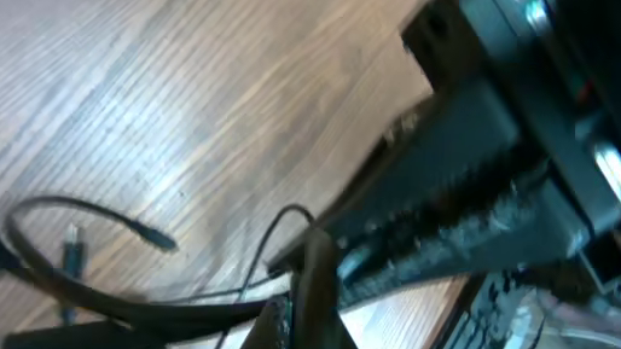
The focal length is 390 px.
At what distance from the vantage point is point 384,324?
17.97 inches

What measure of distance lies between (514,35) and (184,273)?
1.121ft

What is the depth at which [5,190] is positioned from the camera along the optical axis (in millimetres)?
311

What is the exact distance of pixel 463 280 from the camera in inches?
20.23

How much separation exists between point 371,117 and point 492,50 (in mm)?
373

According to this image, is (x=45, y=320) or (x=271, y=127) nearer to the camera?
(x=45, y=320)

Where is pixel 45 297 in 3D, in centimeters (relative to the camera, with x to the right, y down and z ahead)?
(-21.8, 10.1, 31.7)

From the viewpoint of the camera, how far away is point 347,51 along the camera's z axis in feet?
1.502

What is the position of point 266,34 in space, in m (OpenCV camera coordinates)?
(-0.047, -0.148, 0.416)

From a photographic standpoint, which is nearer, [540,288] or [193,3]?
[193,3]

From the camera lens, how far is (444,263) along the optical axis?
10.9 centimetres

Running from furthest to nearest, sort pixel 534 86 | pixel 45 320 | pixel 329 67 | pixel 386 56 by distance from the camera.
pixel 386 56 → pixel 329 67 → pixel 45 320 → pixel 534 86

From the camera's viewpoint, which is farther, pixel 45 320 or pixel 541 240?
pixel 45 320

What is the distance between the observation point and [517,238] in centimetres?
10.1

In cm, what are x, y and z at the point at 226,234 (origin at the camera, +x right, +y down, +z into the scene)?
(-8.3, 5.9, 38.5)

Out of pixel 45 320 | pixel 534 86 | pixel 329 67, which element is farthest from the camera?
pixel 329 67

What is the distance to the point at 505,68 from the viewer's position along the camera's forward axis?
0.313 ft

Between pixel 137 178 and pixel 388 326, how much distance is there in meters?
0.321

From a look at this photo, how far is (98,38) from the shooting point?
1.139ft

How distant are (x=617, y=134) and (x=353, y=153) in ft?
1.177

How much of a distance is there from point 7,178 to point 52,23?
136 mm

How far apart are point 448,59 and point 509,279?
479 mm

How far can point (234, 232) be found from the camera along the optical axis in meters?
0.388
